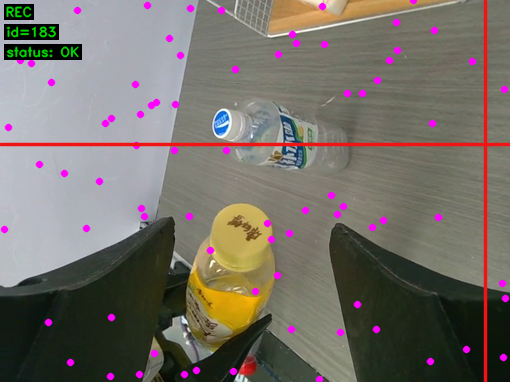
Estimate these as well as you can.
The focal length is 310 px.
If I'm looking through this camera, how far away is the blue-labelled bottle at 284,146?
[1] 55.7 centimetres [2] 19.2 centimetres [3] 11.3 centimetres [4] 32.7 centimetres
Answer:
4
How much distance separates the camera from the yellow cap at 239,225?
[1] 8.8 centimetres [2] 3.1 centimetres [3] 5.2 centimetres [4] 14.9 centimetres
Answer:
4
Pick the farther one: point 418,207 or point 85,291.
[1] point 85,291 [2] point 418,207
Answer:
2
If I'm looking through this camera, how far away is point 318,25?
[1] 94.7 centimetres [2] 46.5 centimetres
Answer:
2
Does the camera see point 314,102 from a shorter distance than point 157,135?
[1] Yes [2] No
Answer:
1
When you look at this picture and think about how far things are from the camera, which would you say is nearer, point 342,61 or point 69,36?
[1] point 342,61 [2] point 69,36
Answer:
1
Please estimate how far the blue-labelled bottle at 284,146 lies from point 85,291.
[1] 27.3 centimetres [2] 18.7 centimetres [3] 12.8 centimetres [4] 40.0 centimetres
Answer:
1
